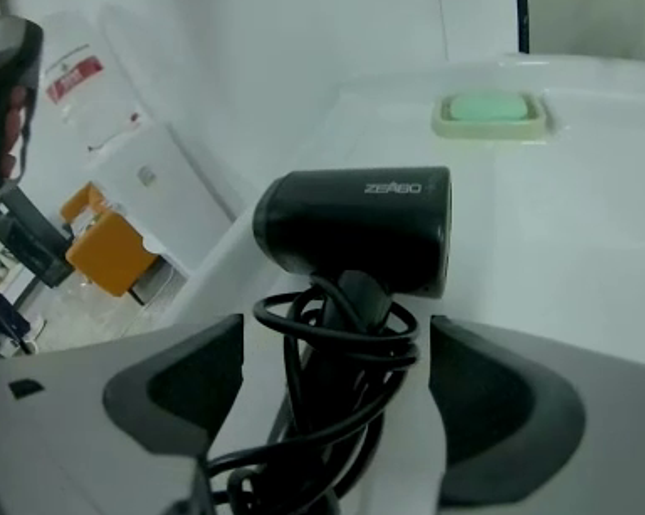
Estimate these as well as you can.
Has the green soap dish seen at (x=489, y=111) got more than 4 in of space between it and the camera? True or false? true
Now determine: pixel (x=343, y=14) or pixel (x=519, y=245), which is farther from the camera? pixel (x=343, y=14)
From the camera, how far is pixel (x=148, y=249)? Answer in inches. 36.0 in
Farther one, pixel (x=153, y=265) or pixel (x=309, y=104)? pixel (x=153, y=265)
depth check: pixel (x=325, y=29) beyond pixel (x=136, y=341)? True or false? true
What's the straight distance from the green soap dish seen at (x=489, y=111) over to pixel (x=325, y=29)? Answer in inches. 10.9 in
